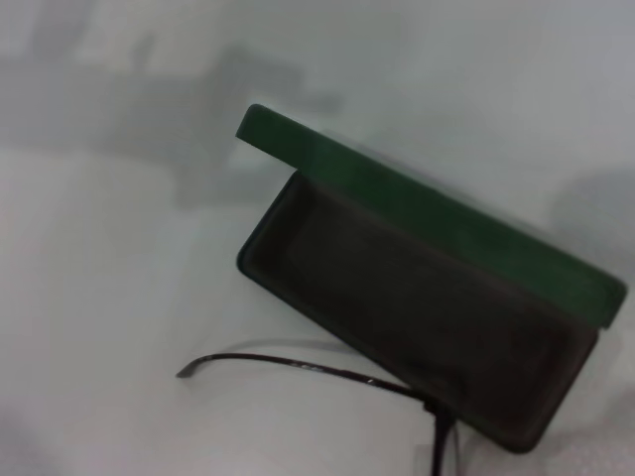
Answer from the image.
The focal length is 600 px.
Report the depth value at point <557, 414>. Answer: The camera is 24.4 cm from point <557, 414>.
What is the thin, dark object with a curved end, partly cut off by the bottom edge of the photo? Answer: It looks like a pair of glasses, with one arm stretched out to the left.
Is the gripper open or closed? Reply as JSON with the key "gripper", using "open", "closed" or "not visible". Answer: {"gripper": "not visible"}
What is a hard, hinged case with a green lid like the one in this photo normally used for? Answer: Storing and protecting glasses
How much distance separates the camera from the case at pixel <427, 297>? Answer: About 26.5 cm.
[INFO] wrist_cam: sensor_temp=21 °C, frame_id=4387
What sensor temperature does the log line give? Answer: 21 °C
